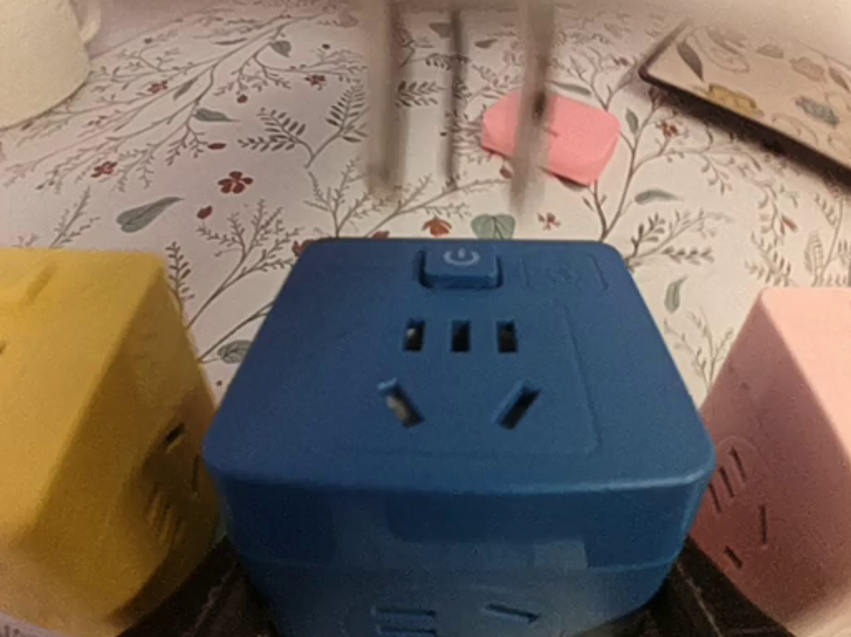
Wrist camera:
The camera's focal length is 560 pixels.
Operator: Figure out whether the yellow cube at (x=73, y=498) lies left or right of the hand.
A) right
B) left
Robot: B
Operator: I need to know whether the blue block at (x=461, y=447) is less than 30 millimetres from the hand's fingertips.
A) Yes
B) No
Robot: B
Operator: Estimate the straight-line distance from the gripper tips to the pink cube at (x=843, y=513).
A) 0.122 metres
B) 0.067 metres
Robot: B
